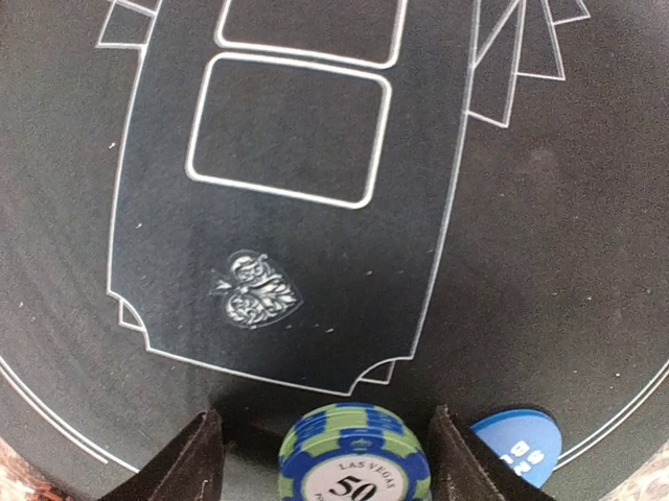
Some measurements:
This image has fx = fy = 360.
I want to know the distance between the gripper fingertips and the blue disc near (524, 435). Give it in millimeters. 62 mm
